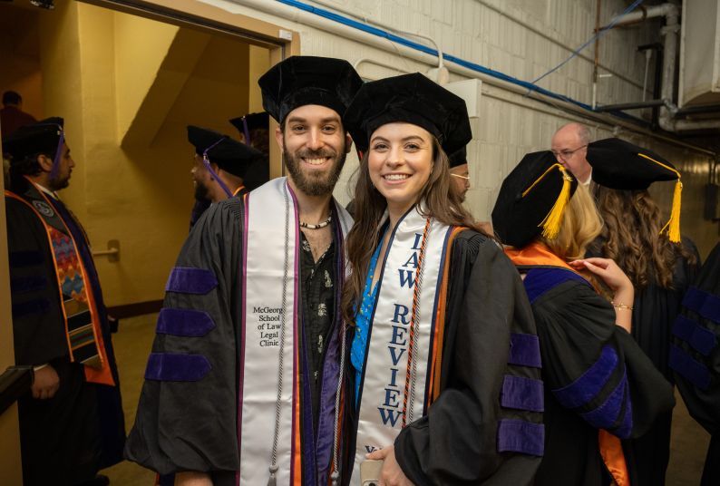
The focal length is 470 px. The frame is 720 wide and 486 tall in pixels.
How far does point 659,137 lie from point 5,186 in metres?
8.09

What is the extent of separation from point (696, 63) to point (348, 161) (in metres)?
4.16

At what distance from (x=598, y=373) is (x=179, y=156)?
577 centimetres

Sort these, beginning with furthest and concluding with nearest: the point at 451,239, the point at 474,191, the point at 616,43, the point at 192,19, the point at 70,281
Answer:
the point at 616,43 > the point at 474,191 > the point at 70,281 > the point at 192,19 > the point at 451,239

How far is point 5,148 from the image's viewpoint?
263 cm

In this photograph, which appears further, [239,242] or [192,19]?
[192,19]

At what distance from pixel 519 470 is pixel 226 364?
32.2 inches

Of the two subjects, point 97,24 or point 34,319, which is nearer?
point 34,319

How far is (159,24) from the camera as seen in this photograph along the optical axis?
4.46 m

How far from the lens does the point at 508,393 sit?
1145 millimetres

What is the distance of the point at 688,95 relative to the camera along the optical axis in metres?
4.97

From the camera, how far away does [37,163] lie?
8.63ft

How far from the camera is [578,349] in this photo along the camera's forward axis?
4.38 ft

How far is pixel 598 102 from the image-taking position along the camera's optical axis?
5809mm

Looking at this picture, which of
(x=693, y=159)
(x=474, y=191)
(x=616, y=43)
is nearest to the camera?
(x=474, y=191)

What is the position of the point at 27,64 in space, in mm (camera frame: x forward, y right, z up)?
(7043, -5031, 2697)

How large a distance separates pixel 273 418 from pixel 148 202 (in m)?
5.08

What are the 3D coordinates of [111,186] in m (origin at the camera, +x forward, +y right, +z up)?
(5.36, -2.85, 0.65)

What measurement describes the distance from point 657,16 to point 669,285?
5.37 meters

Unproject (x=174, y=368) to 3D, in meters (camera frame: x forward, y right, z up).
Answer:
(1.29, -0.51, -0.35)

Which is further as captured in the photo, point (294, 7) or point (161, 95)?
point (161, 95)

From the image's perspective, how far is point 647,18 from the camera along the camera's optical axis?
567 centimetres

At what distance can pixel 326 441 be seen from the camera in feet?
4.72
